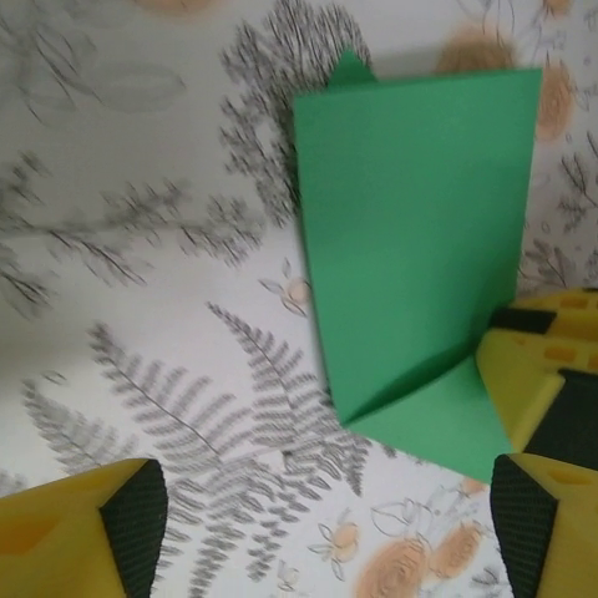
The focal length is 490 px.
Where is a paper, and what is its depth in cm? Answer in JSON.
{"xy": [415, 167], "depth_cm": 15.3}
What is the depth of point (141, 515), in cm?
8.3
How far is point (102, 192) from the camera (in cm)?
11.1
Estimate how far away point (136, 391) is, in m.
0.126
